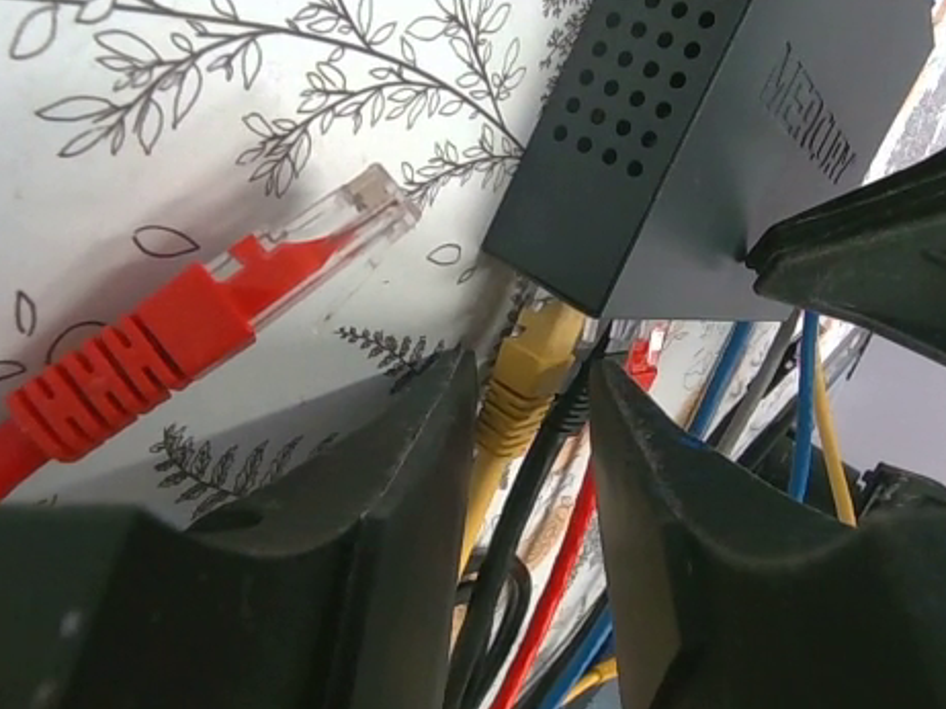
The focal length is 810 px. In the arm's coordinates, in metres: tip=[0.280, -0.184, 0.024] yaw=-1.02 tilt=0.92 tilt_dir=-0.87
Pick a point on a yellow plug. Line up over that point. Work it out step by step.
Yellow plug: at (527, 376)
Going straight down, the gripper lands at: (527, 373)
Error right in the picture ≈ -0.001 m
Error up in the picture ≈ 0.002 m
Picture right, in the arm's axes = (cos(yaw), sin(yaw)) = (cos(-1.02), sin(-1.02)) = (0.523, -0.852)
Picture up, in the arm's axes = (-sin(yaw), cos(yaw)) = (0.852, 0.523)
Move = error right × picture right + error up × picture up = -0.001 × (0.523, -0.852) + 0.002 × (0.852, 0.523) = (0.001, 0.002) m
Target = tip + move = (0.280, -0.184) + (0.001, 0.002) = (0.281, -0.182) m
Length of the move = √(0.001² + 0.002²) = 0.002 m
Lined up before the move (within 0.02 m)? 0.002 < 0.02, so yes
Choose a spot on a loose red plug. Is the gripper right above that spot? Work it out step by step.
Loose red plug: at (205, 318)
Going straight down, the gripper lands at: (527, 373)
Error right in the picture ≈ -0.051 m
Error up in the picture ≈ 0.057 m
Picture right, in the arm's axes = (cos(yaw), sin(yaw)) = (cos(-1.02), sin(-1.02)) = (0.523, -0.852)
Picture up, in the arm's axes = (-sin(yaw), cos(yaw)) = (0.852, 0.523)
Move = error right × picture right + error up × picture up = -0.051 × (0.523, -0.852) + 0.057 × (0.852, 0.523) = (0.022, 0.073) m
Target = tip + move = (0.280, -0.184) + (0.022, 0.073) = (0.302, -0.111) m
Length of the move = √(0.022² + 0.073²) = 0.076 m
Lined up (within 0.02 m)? 0.076 ≥ 0.02, so no
